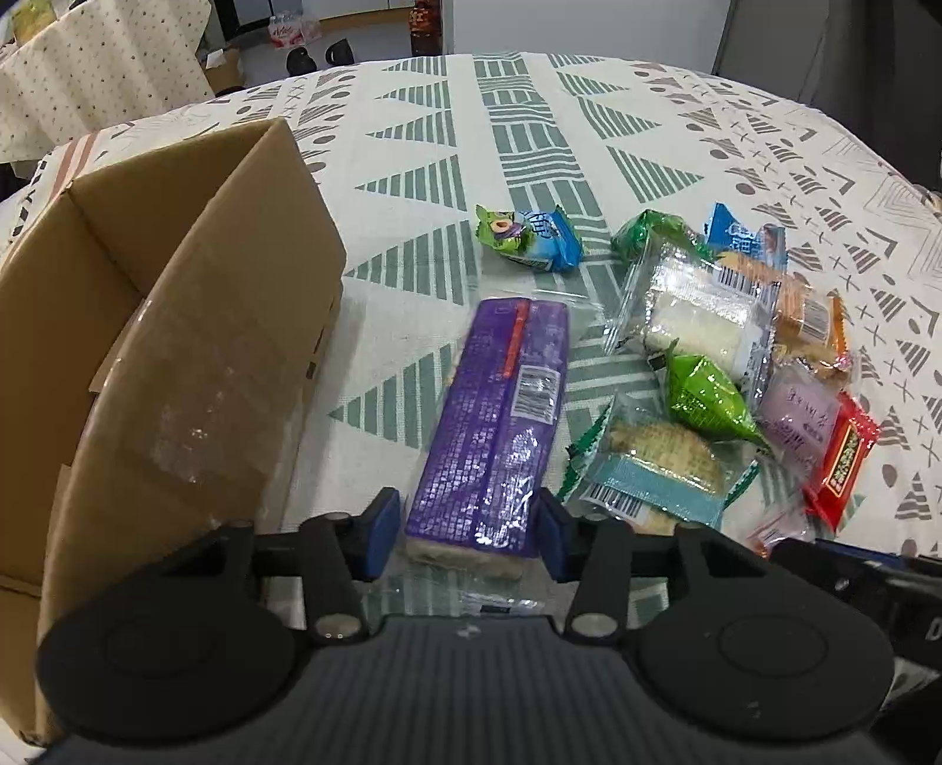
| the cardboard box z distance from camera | 4 inches |
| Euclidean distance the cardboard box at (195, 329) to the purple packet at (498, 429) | 4 inches |
